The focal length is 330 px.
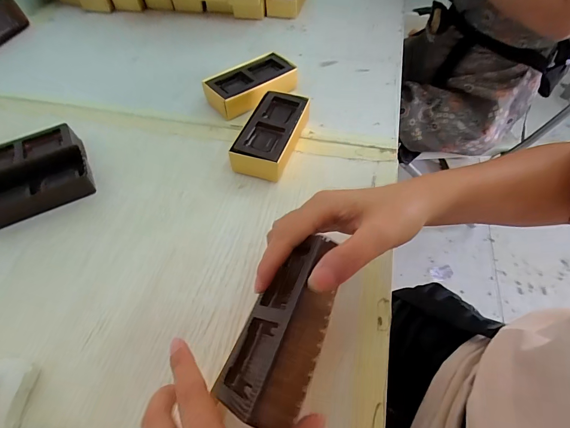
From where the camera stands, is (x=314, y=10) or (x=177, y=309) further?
(x=314, y=10)

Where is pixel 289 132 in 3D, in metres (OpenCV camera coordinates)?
(0.005, -0.090, 0.369)

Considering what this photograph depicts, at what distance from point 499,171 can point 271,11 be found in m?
0.48

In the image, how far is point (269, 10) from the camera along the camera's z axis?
58.2cm

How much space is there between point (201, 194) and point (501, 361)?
32.1cm

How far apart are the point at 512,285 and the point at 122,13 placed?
1.26 m

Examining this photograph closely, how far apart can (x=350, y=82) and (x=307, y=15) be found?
0.20 m

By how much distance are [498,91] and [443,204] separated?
2.028ft

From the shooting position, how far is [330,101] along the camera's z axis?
46.2 cm

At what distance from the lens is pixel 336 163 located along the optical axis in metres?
0.38

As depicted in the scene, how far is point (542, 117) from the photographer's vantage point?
1.60 metres

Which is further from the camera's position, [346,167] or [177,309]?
[346,167]

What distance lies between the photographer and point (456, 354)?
37.3 centimetres

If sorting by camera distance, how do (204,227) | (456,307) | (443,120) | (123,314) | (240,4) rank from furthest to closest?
(443,120) → (240,4) → (456,307) → (204,227) → (123,314)

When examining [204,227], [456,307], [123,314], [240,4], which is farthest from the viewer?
[240,4]

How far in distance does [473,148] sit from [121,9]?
0.79 m

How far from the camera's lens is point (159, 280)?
30.5cm

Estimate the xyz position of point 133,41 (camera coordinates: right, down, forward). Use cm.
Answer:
(-25.5, -29.1, 56.0)

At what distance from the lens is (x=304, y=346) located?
0.612ft

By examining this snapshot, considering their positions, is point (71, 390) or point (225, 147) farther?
point (225, 147)

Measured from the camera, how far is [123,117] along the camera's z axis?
17.30 inches

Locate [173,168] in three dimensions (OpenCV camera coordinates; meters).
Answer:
(-0.131, -0.054, 0.390)

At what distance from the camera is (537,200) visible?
283 millimetres
